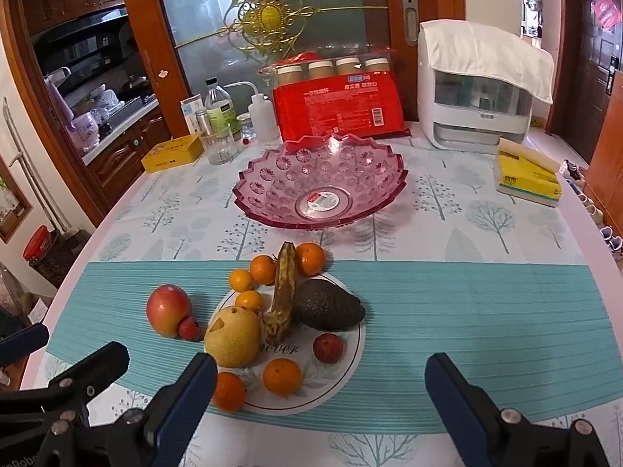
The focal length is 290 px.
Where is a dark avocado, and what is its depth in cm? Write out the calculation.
Position in the image: (324, 305)
Endpoints: (295, 292), (358, 323)
Span in pixels = sqrt((358 - 295)**2 + (323 - 292)**2) = 70 px
Physical span ~ 7.9 cm
Depth = focal length * physical span / span in pixels = 290 * 7.9 / 70 = 32.7 cm
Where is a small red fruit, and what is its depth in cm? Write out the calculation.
Position in the image: (329, 346)
Endpoints: (313, 348), (343, 348)
Span in pixels = 343 - 313 = 30 px
Physical span ~ 3.3 cm
Depth = focal length * physical span / span in pixels = 290 * 3.3 / 30 = 31.9 cm
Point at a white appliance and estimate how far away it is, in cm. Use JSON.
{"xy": [479, 79], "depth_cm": 41.9}
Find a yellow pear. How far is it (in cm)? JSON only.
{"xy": [231, 337], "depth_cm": 29.2}
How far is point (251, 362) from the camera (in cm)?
32.8
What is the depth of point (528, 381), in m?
0.26
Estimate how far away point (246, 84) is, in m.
0.57
